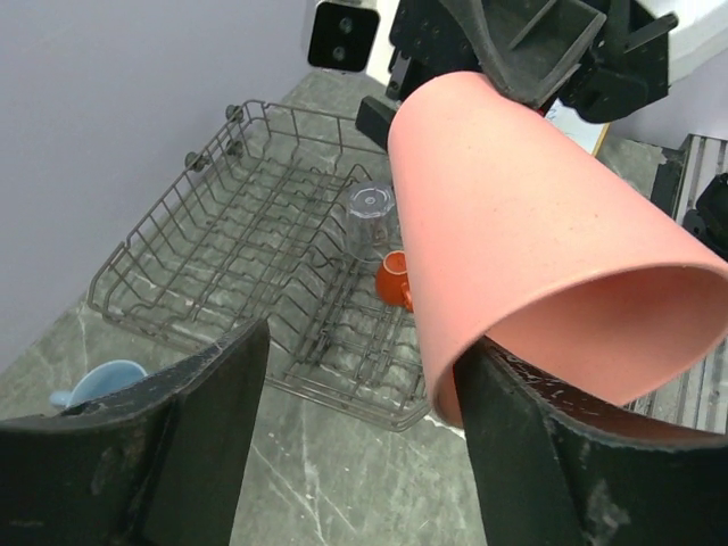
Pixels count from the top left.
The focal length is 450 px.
Q: I'd like to know how much farther the point at (358, 229) is than the point at (540, 123) from where the camera is. Answer in cm. Number only.
A: 45.7
Q: I'd like to know how much farther the point at (369, 341) is than the point at (646, 385) from where the camera is. Answer in cm. Number only.
A: 43.3
Q: I'd like to know how much farther the point at (257, 35) is than the point at (357, 287) from where the camera is. Answer in cm. Number only.
A: 14.6
Q: More than 40 cm between the camera and the point at (57, 263)? (Y/N)
A: Y
Q: How far is it from the point at (369, 341) over to the point at (540, 123)? Answer in cm. Number only.
A: 45.1
Q: What's the straight distance from the point at (257, 35) over to the point at (646, 385)? Answer in cm. Number only.
A: 82.9
Q: What is the true 3D distance from the point at (357, 287) to the point at (358, 229)? Answer in cm. Number only.
A: 8.3
